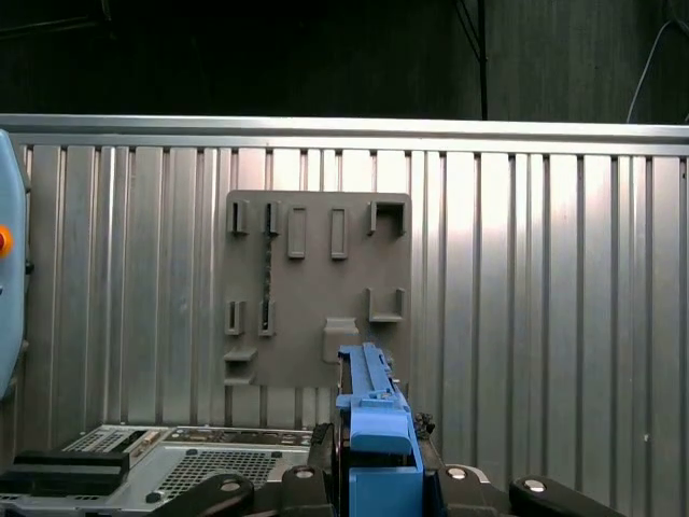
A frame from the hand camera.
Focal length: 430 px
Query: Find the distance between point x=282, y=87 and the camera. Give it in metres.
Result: 1.302
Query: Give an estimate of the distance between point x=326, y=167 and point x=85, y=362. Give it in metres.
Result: 0.352
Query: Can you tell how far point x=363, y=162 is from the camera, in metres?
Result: 0.484
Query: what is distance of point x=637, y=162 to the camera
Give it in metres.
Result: 0.483
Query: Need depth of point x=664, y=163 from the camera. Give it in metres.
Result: 0.483
